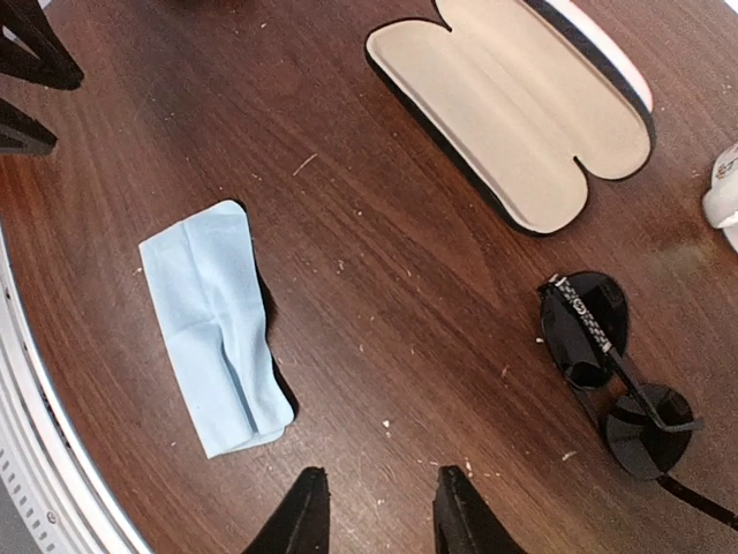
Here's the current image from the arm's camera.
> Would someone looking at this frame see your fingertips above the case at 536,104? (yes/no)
No.
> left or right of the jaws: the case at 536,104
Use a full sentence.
In the photo, the case at 536,104 is found to the right of the gripper.
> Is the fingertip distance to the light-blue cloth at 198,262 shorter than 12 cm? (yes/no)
no
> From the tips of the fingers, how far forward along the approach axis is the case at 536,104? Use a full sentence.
The forward distance from the fingertips along the tool axis to the case at 536,104 is 15.1 cm.
